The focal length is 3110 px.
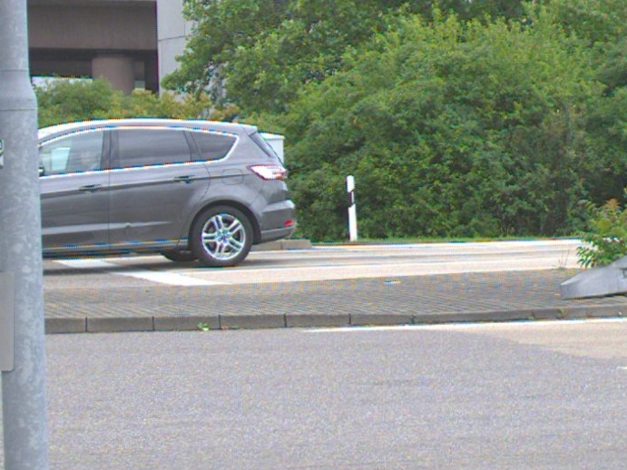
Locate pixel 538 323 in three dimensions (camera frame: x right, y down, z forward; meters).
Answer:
(1.73, 0.68, 23.85)

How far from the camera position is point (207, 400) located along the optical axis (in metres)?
17.8

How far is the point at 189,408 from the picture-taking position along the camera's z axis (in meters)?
17.2

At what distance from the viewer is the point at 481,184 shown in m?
50.8

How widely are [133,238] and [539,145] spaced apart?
1834cm

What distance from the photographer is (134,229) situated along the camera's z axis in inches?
1332

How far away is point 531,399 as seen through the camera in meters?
17.7

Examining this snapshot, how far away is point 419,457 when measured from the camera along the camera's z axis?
48.3 feet

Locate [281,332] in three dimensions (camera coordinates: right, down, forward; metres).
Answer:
(-0.24, 0.72, 23.20)

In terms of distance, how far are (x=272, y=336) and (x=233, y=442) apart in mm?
7351

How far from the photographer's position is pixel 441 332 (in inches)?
911

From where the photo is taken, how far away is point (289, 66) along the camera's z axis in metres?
79.1

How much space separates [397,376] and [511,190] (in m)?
31.6

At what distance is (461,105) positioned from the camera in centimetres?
5105

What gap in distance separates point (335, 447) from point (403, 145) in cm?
3587

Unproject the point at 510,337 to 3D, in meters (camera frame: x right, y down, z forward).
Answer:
(1.42, 0.74, 22.37)
